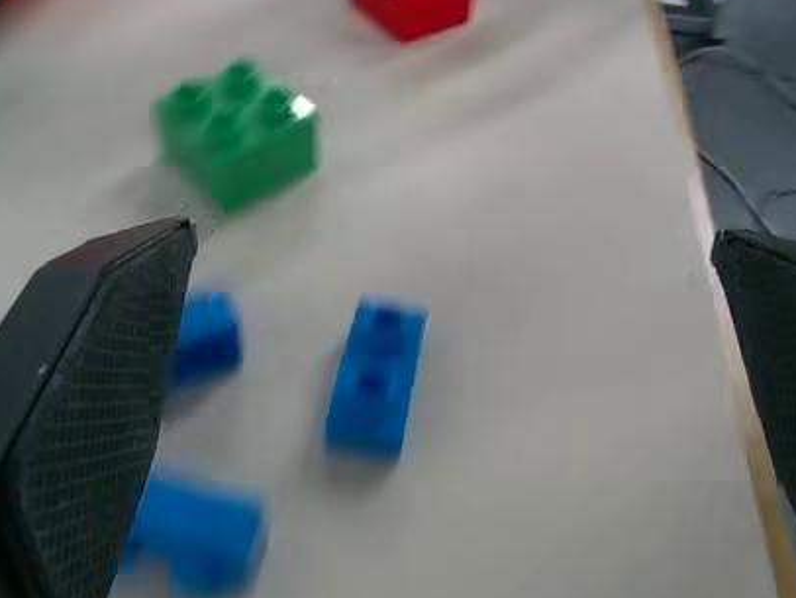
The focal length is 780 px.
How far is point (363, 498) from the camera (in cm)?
14.1
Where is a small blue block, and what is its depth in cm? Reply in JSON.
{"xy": [367, 418], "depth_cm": 14.9}
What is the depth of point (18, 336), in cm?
6.6
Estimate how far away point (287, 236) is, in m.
0.190
